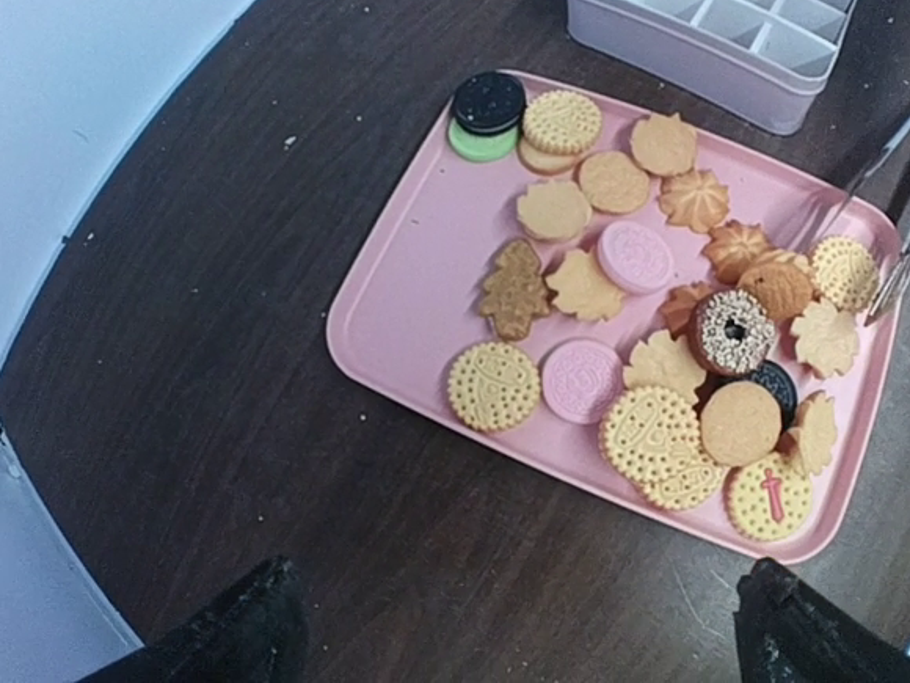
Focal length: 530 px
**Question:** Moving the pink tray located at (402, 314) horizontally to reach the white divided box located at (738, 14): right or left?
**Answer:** Right.

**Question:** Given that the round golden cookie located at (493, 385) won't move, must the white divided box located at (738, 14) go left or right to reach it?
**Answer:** Left.

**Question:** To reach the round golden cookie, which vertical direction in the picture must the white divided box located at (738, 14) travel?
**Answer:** Down.

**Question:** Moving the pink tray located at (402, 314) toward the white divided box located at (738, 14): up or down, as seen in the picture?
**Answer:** Up.

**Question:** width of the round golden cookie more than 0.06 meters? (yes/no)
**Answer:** No.

